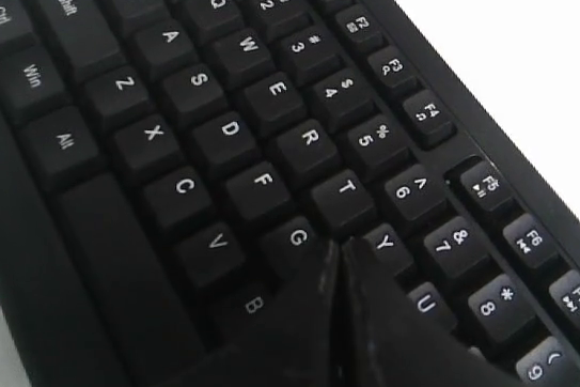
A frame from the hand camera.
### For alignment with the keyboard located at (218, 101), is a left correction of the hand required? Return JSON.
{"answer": true}

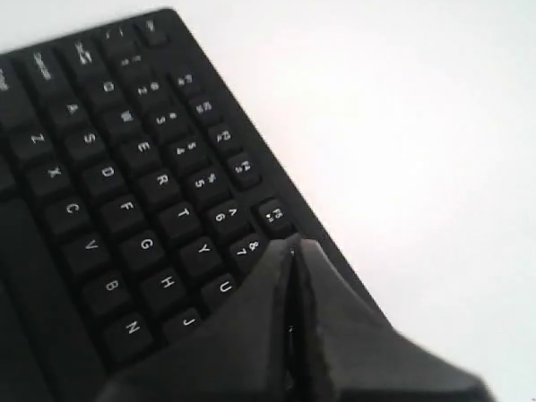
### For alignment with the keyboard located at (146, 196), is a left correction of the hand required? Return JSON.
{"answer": true}

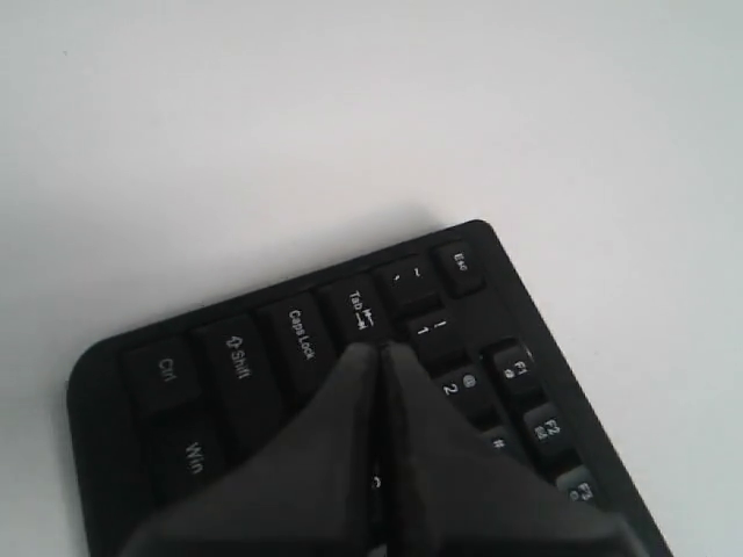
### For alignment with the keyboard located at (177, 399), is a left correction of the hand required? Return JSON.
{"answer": true}

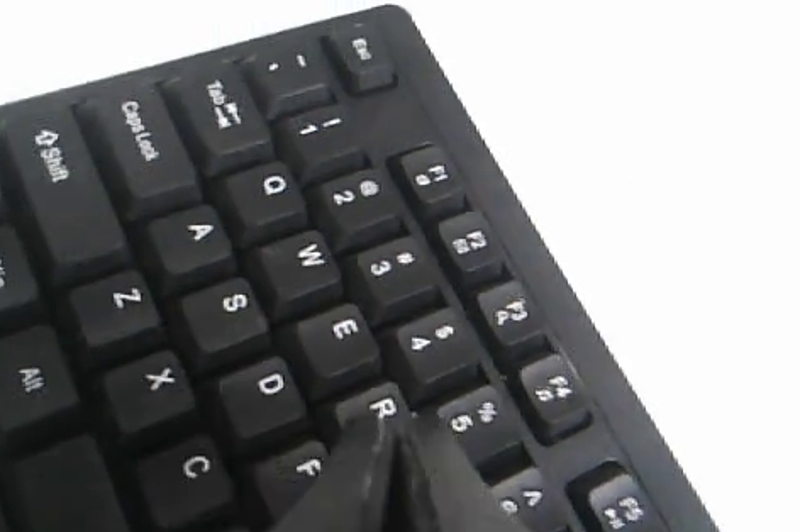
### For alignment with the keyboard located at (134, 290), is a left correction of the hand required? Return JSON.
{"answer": true}

